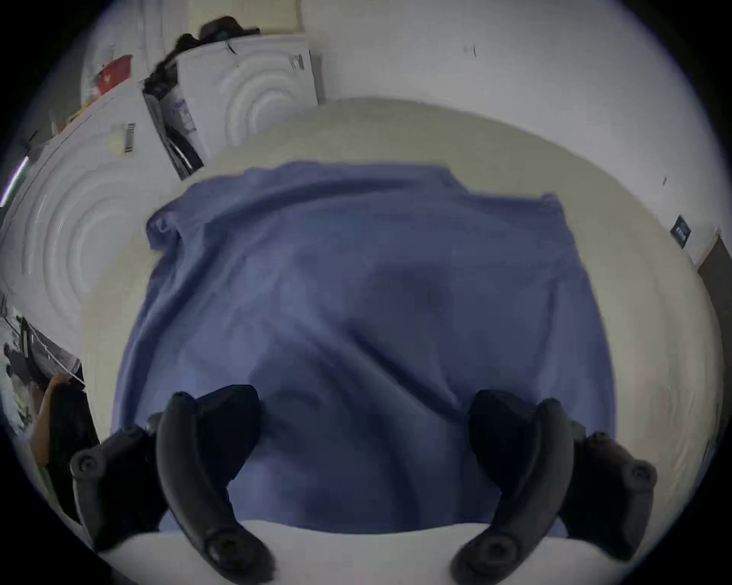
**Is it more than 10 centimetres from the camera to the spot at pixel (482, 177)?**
Yep.

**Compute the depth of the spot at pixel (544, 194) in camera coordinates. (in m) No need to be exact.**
0.14 metres.

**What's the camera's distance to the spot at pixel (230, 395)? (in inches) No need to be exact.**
3 inches.

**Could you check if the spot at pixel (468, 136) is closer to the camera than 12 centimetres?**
Nope.

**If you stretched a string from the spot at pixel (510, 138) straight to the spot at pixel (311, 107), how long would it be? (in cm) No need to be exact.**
38 centimetres.

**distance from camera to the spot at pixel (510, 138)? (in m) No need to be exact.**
0.20 metres.

